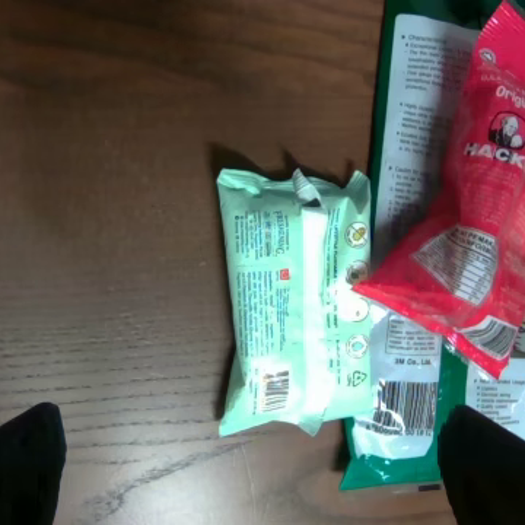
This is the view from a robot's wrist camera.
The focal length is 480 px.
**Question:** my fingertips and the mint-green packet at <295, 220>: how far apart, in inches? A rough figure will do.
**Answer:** 5 in.

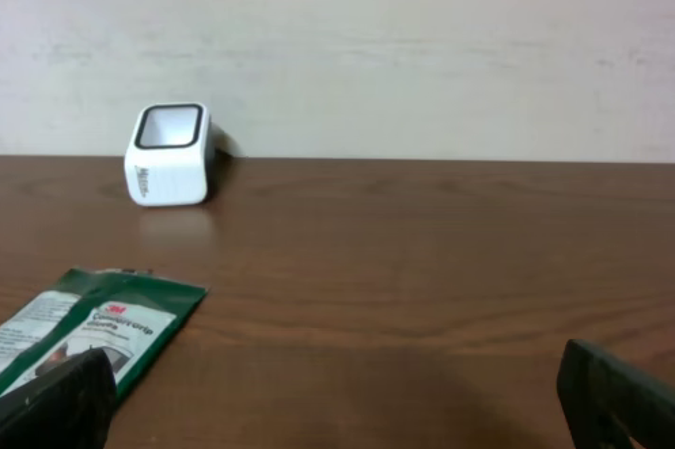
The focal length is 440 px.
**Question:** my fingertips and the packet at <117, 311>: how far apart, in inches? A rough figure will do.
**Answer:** 11 in.

